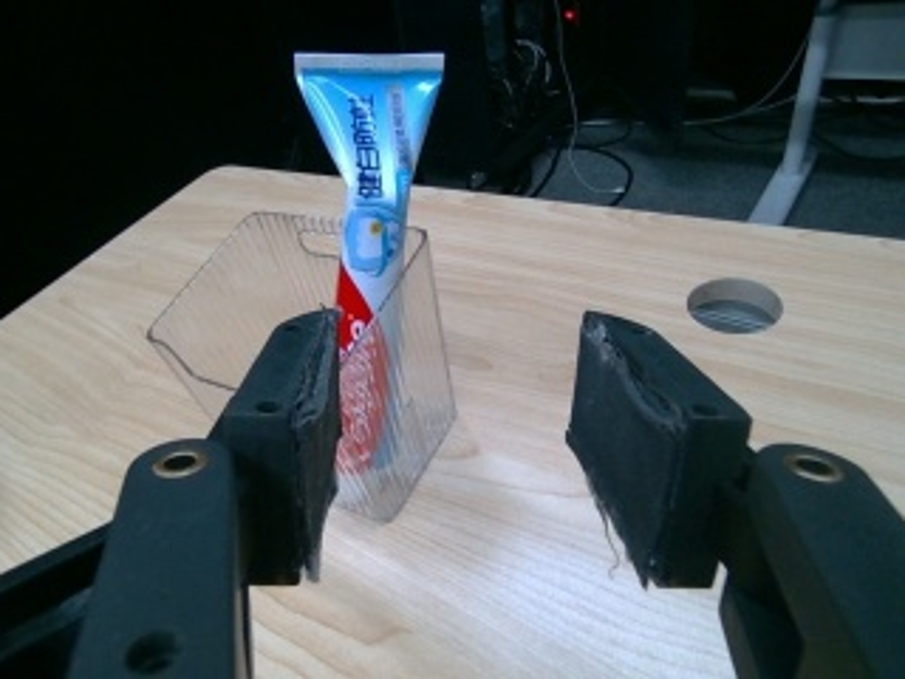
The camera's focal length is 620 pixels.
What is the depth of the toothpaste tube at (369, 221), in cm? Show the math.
Actual size: about 16.8 cm
Edge pixels: (369, 55), (369, 468)
Size in pixels = 468 - 55 = 413 px
Depth = focal length * actual size / size in pixels = 620 * 16.8 / 413 = 25.2 cm
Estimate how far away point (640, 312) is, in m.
0.369
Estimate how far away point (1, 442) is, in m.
0.416
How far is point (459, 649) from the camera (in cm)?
25.1
